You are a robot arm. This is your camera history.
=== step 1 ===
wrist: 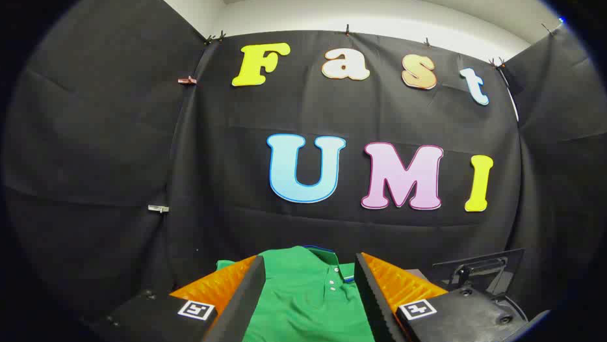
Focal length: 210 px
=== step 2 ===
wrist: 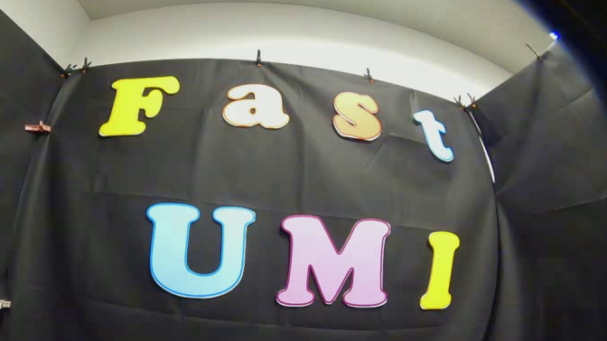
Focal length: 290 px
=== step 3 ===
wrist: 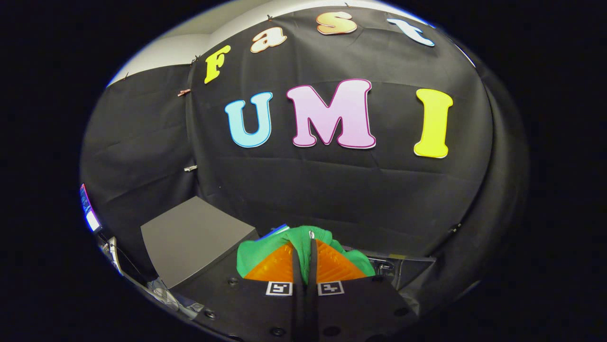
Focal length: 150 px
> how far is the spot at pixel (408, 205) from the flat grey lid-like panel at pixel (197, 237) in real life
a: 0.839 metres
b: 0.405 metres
a
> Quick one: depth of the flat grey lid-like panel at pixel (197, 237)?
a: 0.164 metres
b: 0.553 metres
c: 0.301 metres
c
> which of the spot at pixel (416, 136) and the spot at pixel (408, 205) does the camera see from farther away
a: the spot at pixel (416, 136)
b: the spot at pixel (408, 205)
b
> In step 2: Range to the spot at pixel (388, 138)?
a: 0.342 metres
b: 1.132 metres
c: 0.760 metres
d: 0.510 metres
b
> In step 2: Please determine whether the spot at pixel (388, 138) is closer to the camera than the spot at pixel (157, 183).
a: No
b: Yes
a
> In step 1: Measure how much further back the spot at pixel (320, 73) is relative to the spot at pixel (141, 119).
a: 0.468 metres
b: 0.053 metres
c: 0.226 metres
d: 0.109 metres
c
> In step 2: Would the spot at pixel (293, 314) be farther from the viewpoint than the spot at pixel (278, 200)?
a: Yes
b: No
b
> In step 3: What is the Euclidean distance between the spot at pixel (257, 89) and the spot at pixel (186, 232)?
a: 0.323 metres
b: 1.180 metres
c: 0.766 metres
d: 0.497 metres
c
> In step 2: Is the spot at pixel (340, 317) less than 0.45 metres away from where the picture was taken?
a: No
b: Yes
a
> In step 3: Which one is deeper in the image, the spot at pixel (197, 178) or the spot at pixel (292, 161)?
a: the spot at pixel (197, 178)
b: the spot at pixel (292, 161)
a
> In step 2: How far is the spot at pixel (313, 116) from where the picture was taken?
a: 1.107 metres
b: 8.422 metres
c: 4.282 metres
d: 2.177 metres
a
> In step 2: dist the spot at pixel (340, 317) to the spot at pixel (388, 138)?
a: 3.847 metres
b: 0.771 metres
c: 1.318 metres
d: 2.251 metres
b
